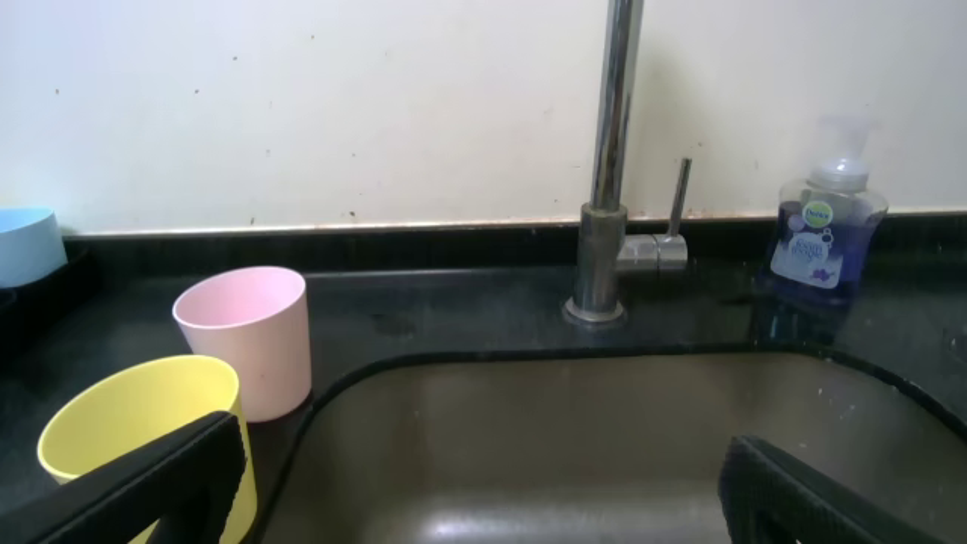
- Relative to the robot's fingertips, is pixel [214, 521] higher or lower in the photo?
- Pixel [214, 521] is lower in the photo.
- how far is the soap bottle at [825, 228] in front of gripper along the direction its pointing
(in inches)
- Along where the gripper points, the separation between its tips and the soap bottle at [825, 228] is 12.3 in.
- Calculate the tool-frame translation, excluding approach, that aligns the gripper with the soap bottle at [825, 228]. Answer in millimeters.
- The sideways and vertical offset from the gripper's axis to the soap bottle at [825, 228] is 279 mm to the right and 81 mm down.
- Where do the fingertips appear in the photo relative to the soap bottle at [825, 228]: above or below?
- In the photo, the fingertips are below the soap bottle at [825, 228].
